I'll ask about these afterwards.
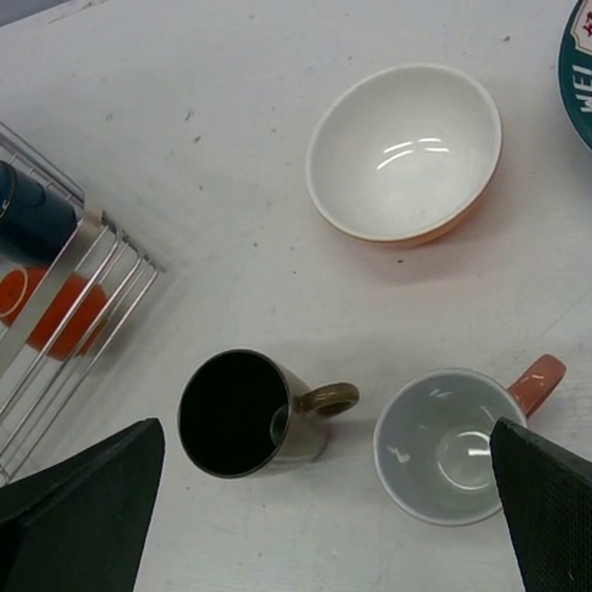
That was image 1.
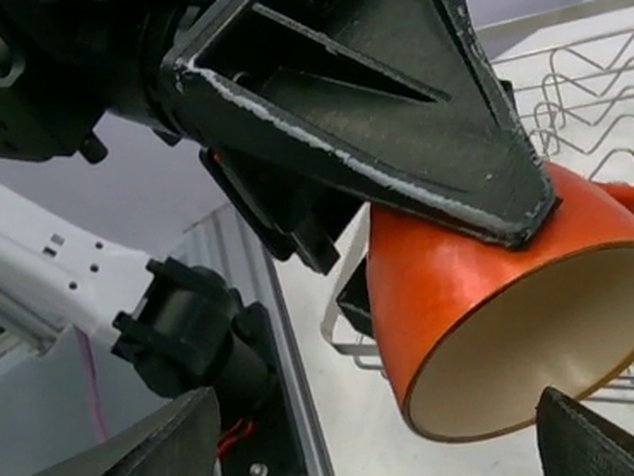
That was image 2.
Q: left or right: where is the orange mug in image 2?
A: right
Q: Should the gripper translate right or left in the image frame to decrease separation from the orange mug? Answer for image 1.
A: left
